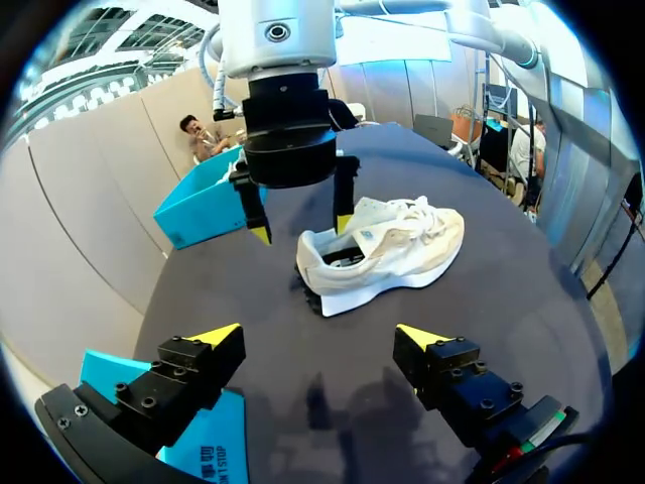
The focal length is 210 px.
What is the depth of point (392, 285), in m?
0.297
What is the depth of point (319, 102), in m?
0.140
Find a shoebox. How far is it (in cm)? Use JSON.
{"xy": [200, 211], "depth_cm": 47.8}
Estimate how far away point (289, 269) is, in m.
0.392
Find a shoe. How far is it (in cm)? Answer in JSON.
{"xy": [397, 242], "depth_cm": 24.8}
